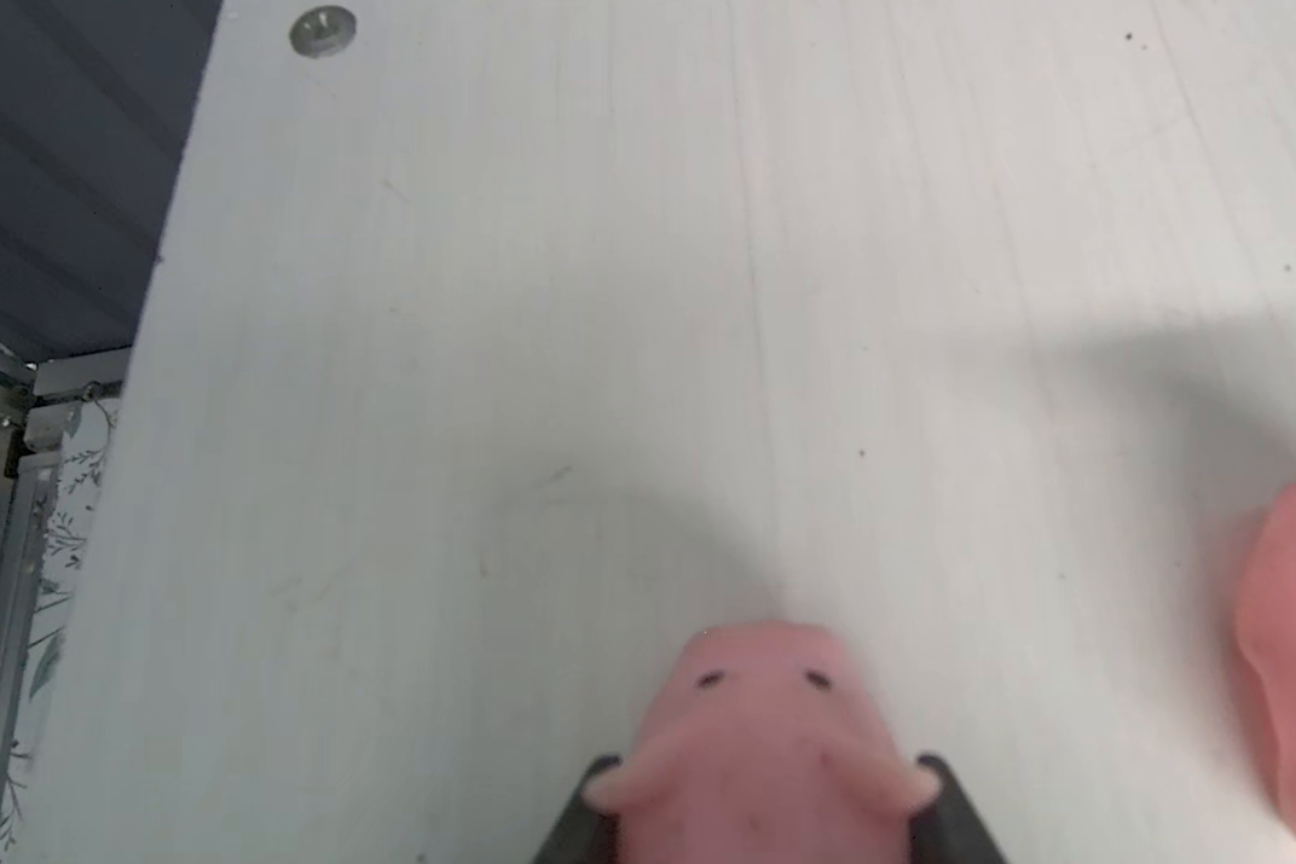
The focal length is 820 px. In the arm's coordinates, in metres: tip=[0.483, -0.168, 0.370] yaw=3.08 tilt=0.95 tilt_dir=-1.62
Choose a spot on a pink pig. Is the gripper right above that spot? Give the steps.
Pink pig: at (764, 857)
Going straight down, the gripper lands at: (758, 811)
Offset right in the image ~ 0.001 m
Offset up in the image ~ -0.003 m
Image right, in the arm's axes = (cos(yaw), sin(yaw)) = (cos(3.08), sin(3.08)) = (-0.998, 0.062)
Image up, in the arm's axes = (-sin(yaw), cos(yaw)) = (-0.062, -0.998)
Move = offset right * image right + offset up * image up = 0.001 * (-0.998, 0.062) + (-0.003) * (-0.062, -0.998) = (-0.001, 0.003) m
New position = tip + move = (0.483, -0.168) + (-0.001, 0.003) = (0.482, -0.165) m
Distance to move = sqrt((-0.001)**2 + 0.003**2) = 0.003 m
Lined up (within 0.02 m)? 0.003 < 0.02, so yes
